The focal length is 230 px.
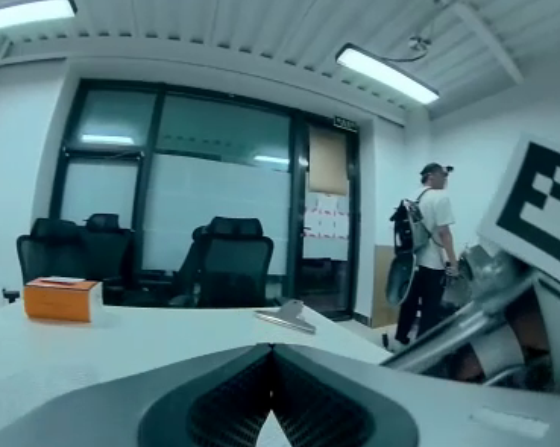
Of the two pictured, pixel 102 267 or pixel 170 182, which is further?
pixel 170 182

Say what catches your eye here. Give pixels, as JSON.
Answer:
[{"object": "person", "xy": [436, 252]}]

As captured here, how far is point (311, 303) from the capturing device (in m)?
2.57

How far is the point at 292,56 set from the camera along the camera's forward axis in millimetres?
2095

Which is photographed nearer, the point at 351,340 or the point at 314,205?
the point at 351,340

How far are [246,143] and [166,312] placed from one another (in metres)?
2.24

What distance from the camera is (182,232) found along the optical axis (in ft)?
6.94

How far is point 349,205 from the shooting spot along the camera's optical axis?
2.84 meters

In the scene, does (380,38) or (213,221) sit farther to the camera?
(380,38)

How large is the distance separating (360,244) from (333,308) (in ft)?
2.83

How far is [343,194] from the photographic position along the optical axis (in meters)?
2.82

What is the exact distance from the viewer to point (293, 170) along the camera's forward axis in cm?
259.0

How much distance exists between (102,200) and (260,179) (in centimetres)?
161.9

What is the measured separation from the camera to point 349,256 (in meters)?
2.79

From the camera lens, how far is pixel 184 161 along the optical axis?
7.141 ft

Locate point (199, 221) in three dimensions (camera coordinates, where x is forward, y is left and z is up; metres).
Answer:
(2.186, 0.799, 0.020)

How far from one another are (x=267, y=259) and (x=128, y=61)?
228.4 centimetres

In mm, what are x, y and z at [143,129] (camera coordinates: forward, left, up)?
(2026, 1378, 979)
